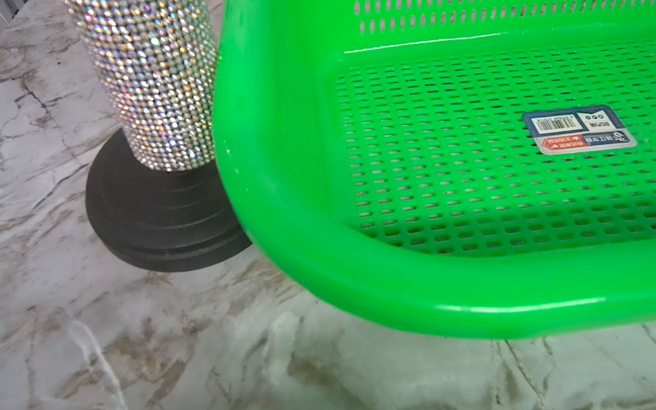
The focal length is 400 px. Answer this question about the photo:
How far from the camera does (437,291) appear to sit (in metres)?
0.082

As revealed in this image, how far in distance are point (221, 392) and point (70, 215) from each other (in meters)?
0.131

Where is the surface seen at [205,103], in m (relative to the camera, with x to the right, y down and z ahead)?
(-0.041, -0.032, 0.132)

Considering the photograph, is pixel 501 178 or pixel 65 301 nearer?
pixel 65 301

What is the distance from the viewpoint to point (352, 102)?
25.4 centimetres

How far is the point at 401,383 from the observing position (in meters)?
0.159

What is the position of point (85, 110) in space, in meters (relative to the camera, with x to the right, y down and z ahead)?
(-0.166, -0.060, 0.268)

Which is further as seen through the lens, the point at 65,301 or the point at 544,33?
the point at 544,33

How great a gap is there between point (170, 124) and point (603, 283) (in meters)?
0.123

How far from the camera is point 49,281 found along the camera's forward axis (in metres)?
0.191

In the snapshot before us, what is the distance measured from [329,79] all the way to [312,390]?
184 mm

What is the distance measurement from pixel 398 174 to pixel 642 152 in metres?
0.136

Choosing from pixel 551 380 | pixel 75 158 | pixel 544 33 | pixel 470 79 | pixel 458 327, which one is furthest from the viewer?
pixel 544 33

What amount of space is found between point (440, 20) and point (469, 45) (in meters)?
0.027

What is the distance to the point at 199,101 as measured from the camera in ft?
0.427

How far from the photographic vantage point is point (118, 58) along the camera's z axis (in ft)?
0.362

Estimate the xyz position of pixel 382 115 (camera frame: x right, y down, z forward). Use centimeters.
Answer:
(3.4, -5.2, 24.6)

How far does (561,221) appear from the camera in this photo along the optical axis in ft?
0.646

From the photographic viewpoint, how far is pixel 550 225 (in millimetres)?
195

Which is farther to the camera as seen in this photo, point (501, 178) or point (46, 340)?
point (501, 178)

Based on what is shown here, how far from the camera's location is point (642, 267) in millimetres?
80

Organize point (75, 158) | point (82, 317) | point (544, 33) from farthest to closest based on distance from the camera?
point (544, 33), point (75, 158), point (82, 317)

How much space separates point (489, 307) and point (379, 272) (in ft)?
0.074
